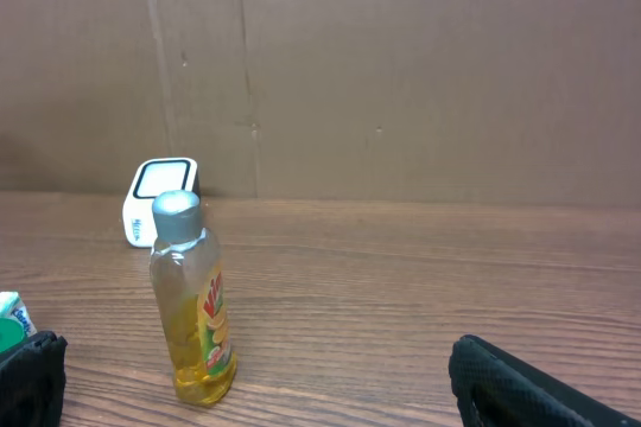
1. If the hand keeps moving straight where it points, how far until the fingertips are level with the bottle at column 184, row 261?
14.1 centimetres.
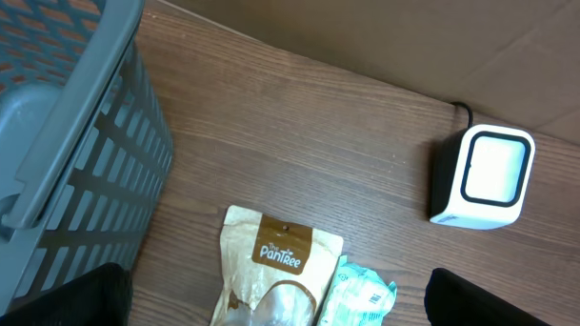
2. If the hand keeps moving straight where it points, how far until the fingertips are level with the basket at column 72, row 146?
5.5 centimetres.
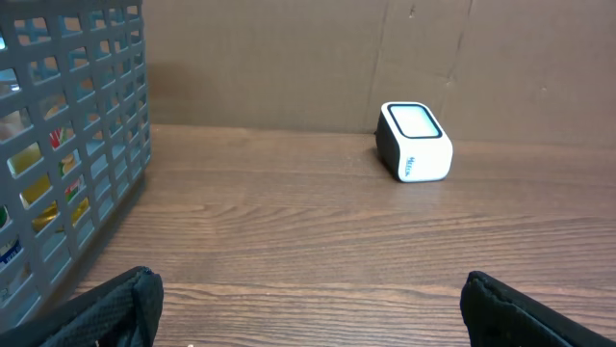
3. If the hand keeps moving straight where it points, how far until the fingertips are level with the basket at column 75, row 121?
14.9 centimetres.
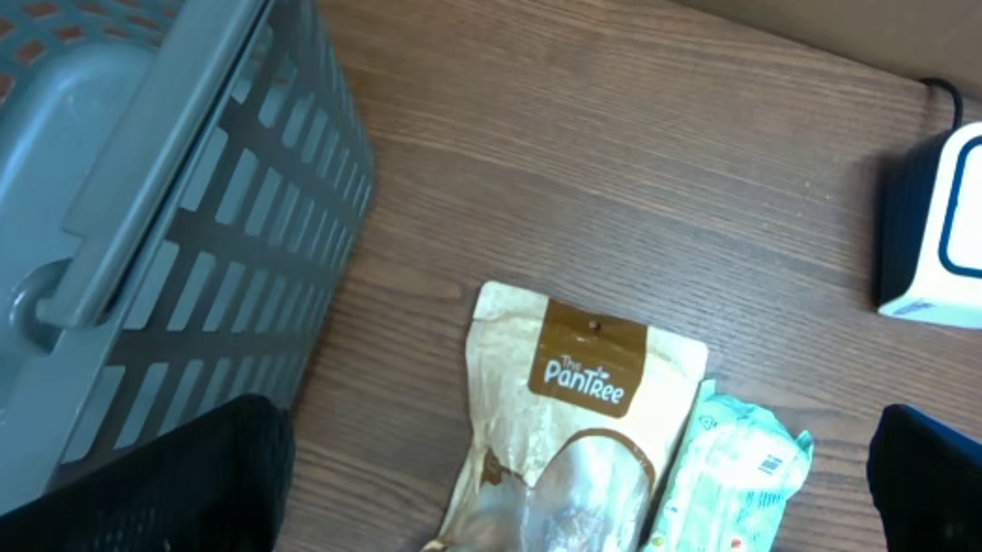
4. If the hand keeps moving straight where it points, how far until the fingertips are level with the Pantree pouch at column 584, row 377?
21.7 centimetres.
